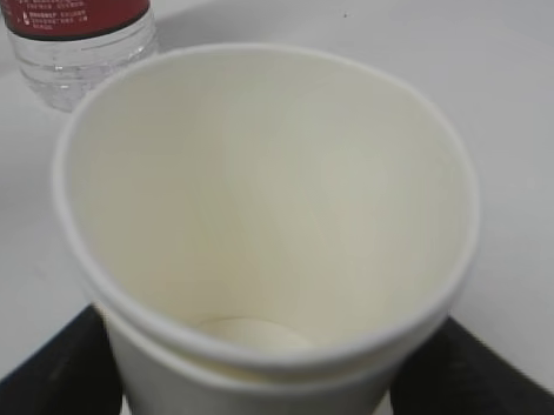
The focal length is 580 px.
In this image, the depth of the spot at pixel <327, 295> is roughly 0.142 meters.
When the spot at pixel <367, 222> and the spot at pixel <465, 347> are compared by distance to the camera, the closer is the spot at pixel <465, 347>.
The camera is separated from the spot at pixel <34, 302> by 0.190 meters.
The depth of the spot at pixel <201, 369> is 0.077 meters.
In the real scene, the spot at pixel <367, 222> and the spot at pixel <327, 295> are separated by 0.029 meters, point to point.
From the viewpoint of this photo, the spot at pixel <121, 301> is 0.077 meters away.
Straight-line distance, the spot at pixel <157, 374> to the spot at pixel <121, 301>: 0.014 meters.
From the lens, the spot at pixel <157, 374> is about 0.083 meters away.
